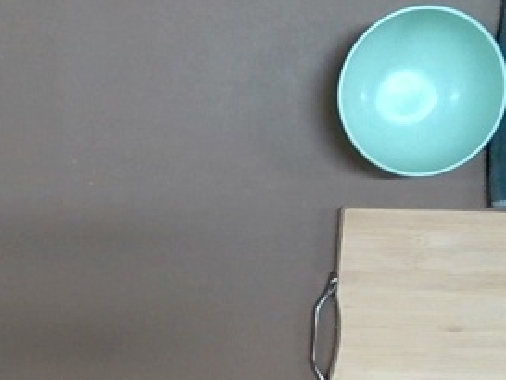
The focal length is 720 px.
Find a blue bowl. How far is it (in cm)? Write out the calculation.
Location: (421, 88)
Edge pixels: (422, 6), (422, 175)
Size in the image = 175 − 6 = 169 px
Actual size ≈ 13.4 cm
Depth = focal length × actual size / size in the image = 720 × 13.4 / 169 = 57.1 cm
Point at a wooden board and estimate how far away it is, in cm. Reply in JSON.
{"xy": [468, 356], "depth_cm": 64.8}
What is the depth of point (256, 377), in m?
0.675
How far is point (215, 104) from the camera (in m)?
0.633
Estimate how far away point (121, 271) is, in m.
0.666
